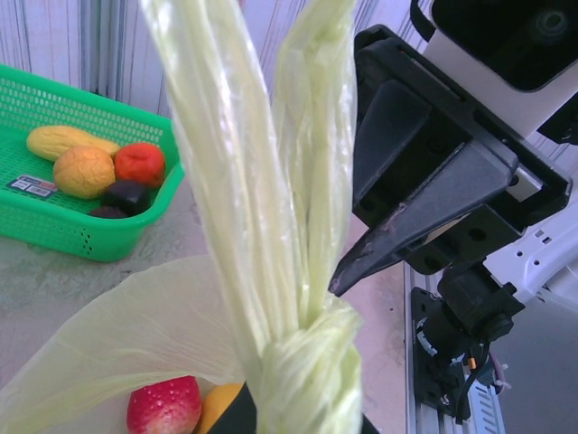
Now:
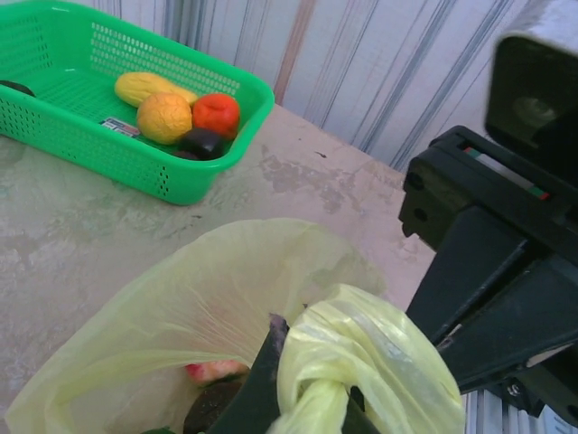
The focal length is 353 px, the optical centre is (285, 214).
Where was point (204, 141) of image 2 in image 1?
[128, 193]
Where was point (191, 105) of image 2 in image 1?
[113, 156]
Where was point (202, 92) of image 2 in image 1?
[124, 142]
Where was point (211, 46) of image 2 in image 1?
[133, 91]
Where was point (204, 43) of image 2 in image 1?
[125, 88]
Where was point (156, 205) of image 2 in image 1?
[80, 265]
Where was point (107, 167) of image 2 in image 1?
[20, 232]
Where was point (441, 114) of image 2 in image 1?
hidden
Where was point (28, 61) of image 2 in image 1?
out of view
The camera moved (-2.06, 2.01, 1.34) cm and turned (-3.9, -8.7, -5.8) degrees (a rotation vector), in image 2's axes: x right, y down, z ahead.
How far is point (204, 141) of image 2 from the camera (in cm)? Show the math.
Same point in image 1: (128, 193)
Lens distortion: small
With the camera's turn undone = (128, 193) rotated by (3.9, 8.7, 5.8) degrees = (192, 158)
Disparity in y = 158 - 141 = 17 px
Pixels from centre = 158 - 214 = -56 px
Depth = (focal length × move down - pixels from centre × move ahead) / disparity = (353 × 2.01 - (-56) × 1.34) / 17 = (709.53 - (-75.04)) / 17 = 784.57 / 17 = 46.2 cm
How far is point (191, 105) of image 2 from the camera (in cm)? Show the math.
Same point in image 1: (113, 156)
Lens distortion: small
With the camera's turn undone = (113, 156) rotated by (3.9, 8.7, 5.8) degrees = (181, 121)
Disparity in y = 121 - 105 = 16 px
Pixels from centre = 121 - 214 = -93 px
Depth = (focal length × move down - pixels from centre × move ahead) / disparity = (353 × 2.01 - (-93) × 1.34) / 16 = (709.53 - (-124.62)) / 16 = 834.15 / 16 = 52.1 cm
